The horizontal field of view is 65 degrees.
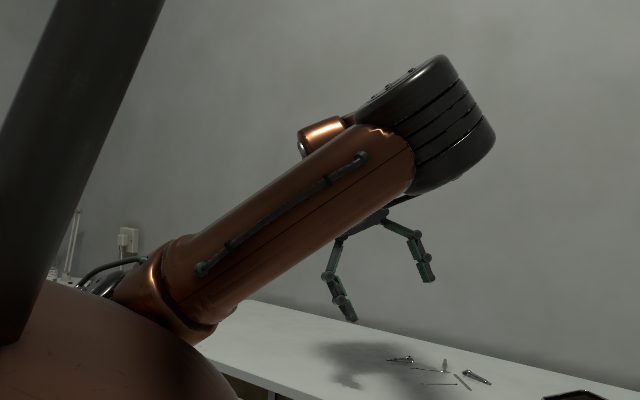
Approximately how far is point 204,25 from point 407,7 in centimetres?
71.0

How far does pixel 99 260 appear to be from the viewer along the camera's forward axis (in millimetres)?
1916

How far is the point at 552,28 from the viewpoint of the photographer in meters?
0.980

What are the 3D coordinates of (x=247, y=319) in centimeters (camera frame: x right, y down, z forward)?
(-17.1, 28.2, 118.6)

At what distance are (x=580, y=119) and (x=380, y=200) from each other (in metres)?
0.685

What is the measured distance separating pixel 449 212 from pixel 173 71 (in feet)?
3.480

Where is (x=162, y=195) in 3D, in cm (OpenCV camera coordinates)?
(-53.1, -1.5, 169.4)

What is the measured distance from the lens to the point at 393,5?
1187mm

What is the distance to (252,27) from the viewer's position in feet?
4.781

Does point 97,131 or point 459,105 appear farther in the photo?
point 459,105

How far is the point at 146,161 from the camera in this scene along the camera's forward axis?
5.739 ft

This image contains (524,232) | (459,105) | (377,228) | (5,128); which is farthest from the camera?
(377,228)

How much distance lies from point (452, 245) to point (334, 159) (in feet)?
2.377

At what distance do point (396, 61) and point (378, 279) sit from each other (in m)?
0.517

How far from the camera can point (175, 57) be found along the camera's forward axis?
5.458ft

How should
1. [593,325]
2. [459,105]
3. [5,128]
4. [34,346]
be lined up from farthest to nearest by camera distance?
[593,325]
[459,105]
[34,346]
[5,128]

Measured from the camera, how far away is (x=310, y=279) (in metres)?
1.320

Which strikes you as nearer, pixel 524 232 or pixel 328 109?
pixel 524 232

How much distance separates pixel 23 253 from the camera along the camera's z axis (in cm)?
27.1

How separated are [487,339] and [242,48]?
103.2 centimetres

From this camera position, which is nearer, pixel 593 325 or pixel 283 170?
pixel 593 325

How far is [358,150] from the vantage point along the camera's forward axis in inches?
17.00

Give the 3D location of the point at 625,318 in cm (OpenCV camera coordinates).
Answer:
(54.8, 21.3, 90.1)
